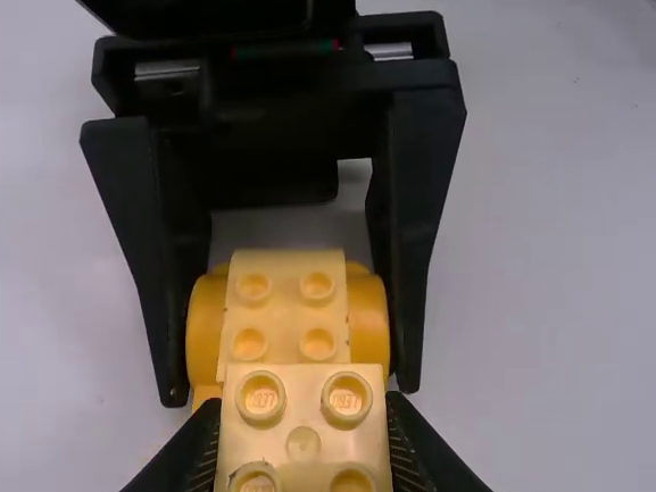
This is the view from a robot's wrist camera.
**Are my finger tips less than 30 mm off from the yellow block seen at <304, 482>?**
yes

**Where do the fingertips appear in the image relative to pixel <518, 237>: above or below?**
below

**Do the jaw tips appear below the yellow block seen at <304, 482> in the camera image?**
no

